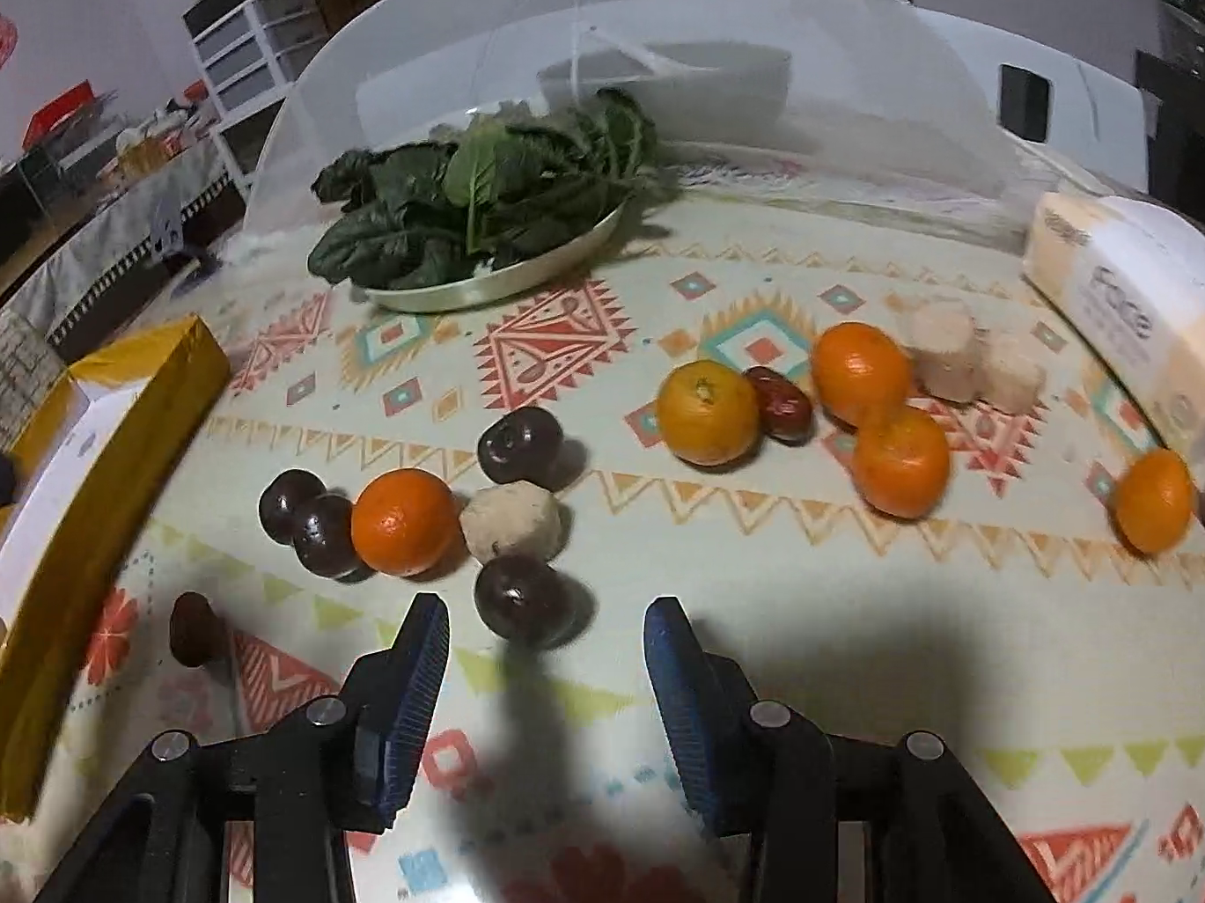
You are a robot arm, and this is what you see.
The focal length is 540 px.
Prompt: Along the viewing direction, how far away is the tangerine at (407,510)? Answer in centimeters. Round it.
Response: The tangerine at (407,510) sits about 16 cm away.

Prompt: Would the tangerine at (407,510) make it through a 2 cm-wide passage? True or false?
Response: False

